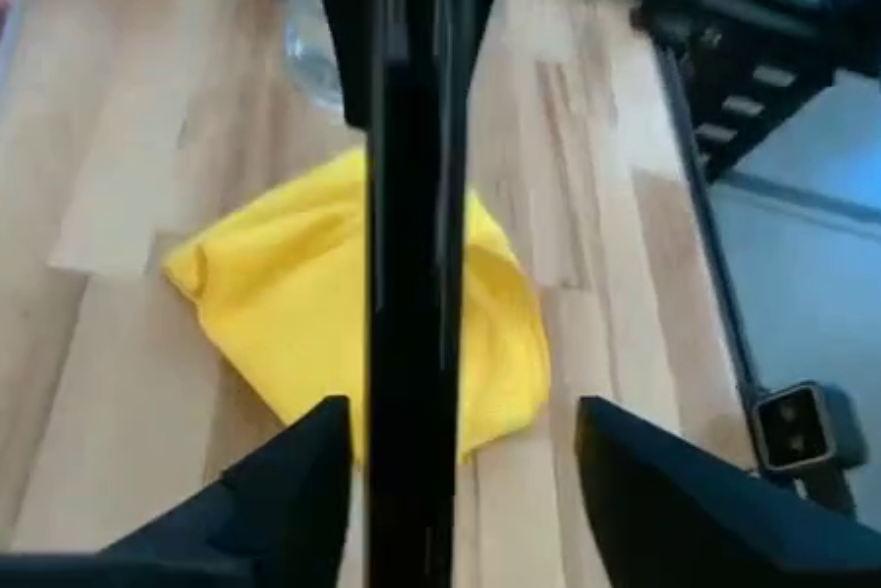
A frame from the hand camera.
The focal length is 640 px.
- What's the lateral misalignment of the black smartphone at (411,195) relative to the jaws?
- It comes to 0.010 m left.
